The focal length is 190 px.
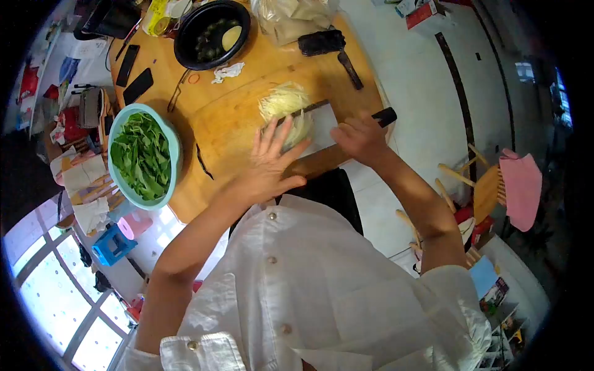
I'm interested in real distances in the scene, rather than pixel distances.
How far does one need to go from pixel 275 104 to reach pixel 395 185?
0.304 metres

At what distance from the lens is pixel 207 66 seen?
0.361m

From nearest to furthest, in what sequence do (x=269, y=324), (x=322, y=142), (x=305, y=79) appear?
(x=269, y=324)
(x=322, y=142)
(x=305, y=79)

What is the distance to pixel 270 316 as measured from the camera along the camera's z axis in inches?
5.93

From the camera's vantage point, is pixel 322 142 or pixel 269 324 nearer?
pixel 269 324

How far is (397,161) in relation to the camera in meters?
0.302

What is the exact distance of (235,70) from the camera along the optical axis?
0.420 meters

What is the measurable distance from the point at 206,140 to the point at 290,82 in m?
0.267

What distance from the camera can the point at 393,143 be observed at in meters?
1.162

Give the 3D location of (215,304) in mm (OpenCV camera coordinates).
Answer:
(-74, 126, 153)

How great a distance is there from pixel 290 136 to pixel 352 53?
29.0 centimetres

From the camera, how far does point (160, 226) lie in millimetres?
1559

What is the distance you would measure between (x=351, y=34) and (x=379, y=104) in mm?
214

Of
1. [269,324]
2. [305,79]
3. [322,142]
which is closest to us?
[269,324]

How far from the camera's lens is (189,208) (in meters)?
0.571

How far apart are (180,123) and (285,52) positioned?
1.153ft

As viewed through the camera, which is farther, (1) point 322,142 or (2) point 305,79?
(2) point 305,79

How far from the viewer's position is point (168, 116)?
471 mm

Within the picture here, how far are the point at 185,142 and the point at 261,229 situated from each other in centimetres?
39.7

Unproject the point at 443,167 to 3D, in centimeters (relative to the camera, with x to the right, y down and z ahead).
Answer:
(127.7, -11.5, 117.8)

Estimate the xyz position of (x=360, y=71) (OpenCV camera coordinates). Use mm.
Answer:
(185, -280, 402)

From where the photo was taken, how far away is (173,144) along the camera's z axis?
37.9 cm
